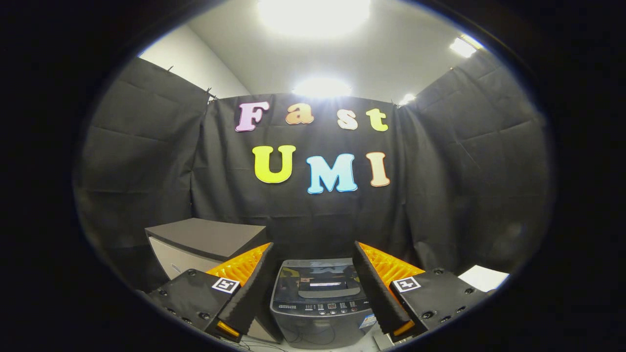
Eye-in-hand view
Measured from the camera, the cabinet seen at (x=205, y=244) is 32.4 cm away.
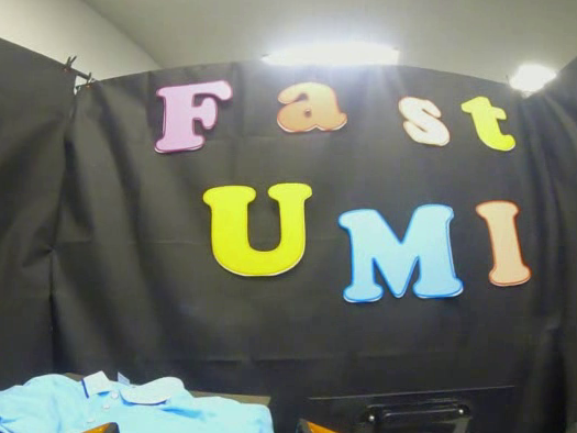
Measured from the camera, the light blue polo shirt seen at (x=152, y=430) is 27.8 cm away.
